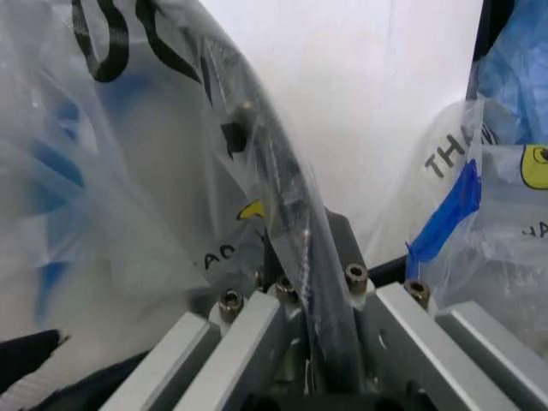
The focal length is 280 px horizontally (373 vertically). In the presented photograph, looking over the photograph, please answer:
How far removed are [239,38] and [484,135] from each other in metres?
0.330

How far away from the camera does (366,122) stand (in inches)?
15.12

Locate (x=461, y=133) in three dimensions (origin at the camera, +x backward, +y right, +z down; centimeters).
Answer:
(-36.9, 25.6, -7.3)

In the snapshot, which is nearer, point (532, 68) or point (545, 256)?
point (545, 256)

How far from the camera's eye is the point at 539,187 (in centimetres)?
32.6

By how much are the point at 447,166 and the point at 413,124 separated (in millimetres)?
63

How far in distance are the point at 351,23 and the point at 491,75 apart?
391 millimetres

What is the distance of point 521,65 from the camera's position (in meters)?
0.502

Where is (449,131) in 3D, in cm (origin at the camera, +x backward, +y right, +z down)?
(-37.9, 24.6, -7.7)

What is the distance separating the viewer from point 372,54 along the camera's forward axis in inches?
13.65

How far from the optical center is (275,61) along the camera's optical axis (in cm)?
33.1

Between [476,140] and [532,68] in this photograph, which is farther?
[532,68]

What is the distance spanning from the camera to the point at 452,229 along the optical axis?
1.139 ft

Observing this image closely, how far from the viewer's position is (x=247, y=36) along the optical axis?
1.035 ft

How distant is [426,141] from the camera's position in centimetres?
40.2

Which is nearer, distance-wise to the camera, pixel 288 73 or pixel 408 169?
pixel 288 73

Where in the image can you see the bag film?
(128, 171)

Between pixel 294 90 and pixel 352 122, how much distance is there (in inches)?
3.57
